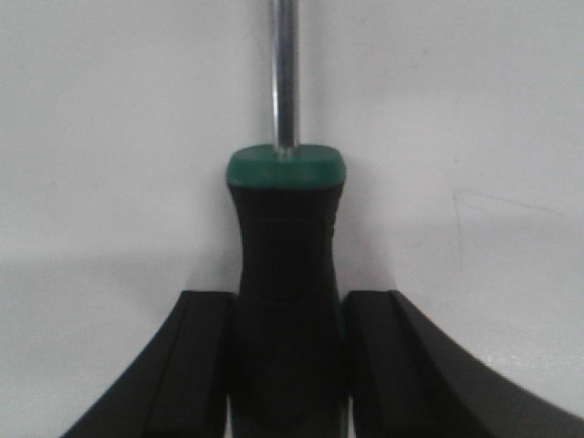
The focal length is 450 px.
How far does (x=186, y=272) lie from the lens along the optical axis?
0.117 m

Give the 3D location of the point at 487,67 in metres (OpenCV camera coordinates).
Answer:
(0.045, -0.031, 0.105)

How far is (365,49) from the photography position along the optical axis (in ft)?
0.339

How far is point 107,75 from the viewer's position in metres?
0.105

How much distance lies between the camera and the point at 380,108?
0.107 m

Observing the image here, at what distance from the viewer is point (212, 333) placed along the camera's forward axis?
92mm

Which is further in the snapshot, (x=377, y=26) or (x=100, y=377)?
(x=100, y=377)

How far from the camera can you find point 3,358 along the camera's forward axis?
6.14 inches

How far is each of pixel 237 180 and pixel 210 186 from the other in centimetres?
2.3

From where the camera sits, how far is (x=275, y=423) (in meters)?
0.097

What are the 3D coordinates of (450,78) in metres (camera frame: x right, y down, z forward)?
(0.037, -0.029, 0.105)

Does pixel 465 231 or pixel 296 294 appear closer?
pixel 296 294

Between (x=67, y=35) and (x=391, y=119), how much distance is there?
77 mm

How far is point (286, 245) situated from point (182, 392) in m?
0.033

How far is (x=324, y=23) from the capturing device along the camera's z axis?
101mm

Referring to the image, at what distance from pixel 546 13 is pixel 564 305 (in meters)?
0.072

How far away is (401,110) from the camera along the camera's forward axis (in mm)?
107

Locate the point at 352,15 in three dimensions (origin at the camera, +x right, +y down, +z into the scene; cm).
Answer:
(1.4, -4.2, 10.1)

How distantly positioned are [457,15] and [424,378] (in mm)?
77

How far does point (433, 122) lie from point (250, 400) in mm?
75
